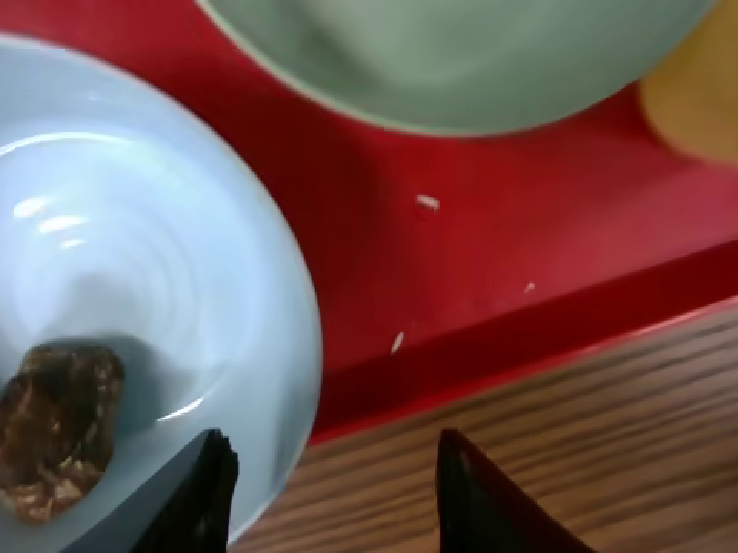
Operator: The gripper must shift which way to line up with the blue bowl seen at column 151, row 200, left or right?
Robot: left
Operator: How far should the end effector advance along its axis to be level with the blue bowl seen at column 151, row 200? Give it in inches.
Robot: about 2.1 in
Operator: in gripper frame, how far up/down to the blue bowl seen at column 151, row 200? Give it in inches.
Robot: 1.3 in up
